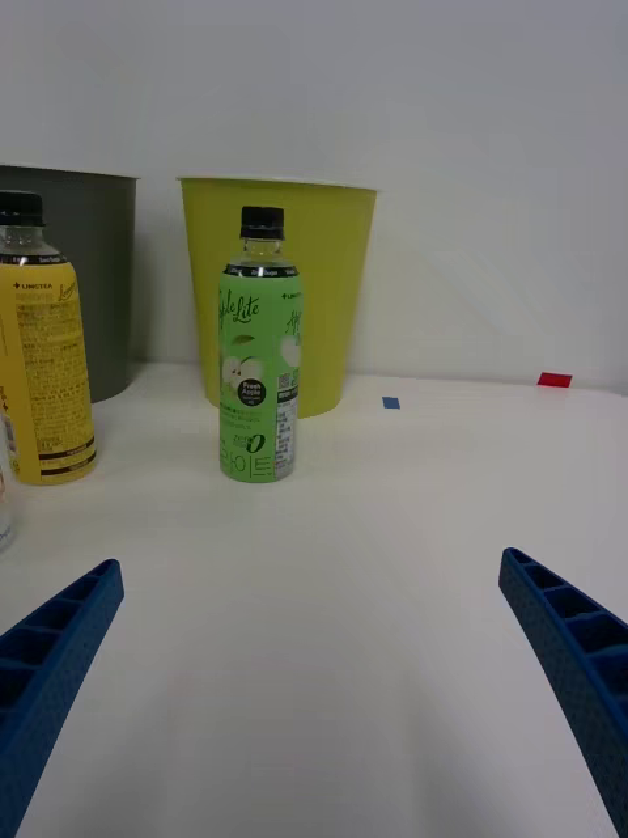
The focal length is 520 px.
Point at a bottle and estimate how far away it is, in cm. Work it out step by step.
Pixel: (261, 307)
Opposite edges: (261, 207), (261, 482)
Span in pixels = 482 - 207 = 275 px
Physical span: about 20.6 cm
Distance = focal length * physical span / span in pixels = 520 * 20.6 / 275 = 39.0 cm
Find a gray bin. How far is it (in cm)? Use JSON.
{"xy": [97, 225], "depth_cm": 48.8}
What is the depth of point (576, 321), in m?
0.677
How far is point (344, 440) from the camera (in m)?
0.505
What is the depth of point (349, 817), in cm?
19.2
